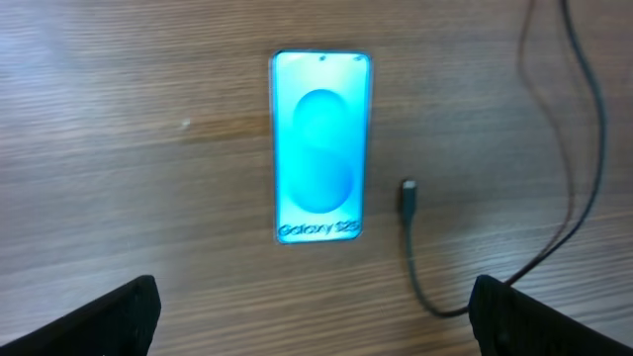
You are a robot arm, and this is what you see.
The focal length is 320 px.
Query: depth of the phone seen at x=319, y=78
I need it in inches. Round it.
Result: 9
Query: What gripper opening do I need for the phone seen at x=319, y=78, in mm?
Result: 69
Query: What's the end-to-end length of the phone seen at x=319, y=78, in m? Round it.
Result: 0.14
